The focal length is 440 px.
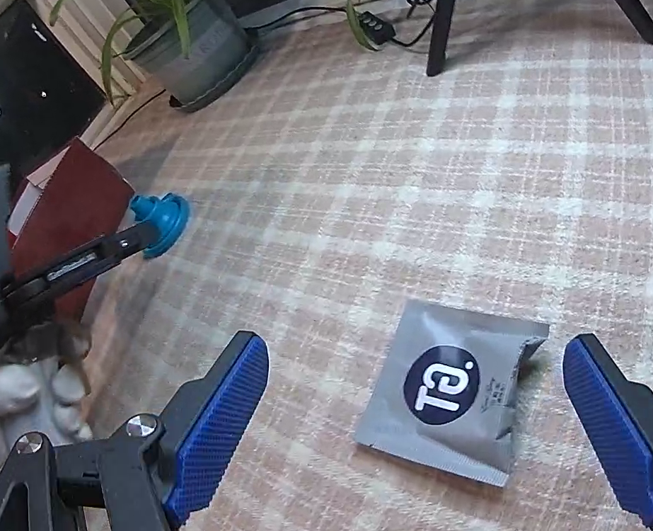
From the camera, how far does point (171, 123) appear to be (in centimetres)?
54.2

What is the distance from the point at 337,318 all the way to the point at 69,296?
32.5 centimetres

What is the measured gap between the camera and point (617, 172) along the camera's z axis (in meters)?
0.18

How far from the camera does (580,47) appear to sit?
0.24 m

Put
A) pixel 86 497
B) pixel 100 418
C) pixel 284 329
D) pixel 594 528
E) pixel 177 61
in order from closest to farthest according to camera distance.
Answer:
pixel 86 497 → pixel 594 528 → pixel 284 329 → pixel 100 418 → pixel 177 61

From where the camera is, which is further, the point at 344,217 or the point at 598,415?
the point at 344,217

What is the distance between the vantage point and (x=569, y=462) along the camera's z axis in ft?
0.45

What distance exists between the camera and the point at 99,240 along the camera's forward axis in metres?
0.26

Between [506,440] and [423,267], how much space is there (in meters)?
0.10

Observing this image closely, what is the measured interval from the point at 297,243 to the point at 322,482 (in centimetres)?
15.0

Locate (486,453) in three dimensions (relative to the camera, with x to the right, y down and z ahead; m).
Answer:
(0.058, 0.075, 0.151)

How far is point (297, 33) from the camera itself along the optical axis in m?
0.49

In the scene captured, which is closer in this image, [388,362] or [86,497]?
[86,497]

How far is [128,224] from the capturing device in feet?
1.48

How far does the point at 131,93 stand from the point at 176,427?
842 millimetres

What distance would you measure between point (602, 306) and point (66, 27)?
0.89 metres

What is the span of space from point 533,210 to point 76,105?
2.758 ft

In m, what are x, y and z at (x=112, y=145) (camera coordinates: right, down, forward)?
(-0.373, -0.188, 0.659)

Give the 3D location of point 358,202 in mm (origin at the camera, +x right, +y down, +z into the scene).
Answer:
(20, -40, 274)

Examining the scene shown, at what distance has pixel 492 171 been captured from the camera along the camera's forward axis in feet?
0.75

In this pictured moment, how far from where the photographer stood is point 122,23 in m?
0.37

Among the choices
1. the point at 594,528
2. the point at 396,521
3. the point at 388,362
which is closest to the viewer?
the point at 594,528

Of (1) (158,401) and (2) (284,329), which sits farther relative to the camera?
(1) (158,401)
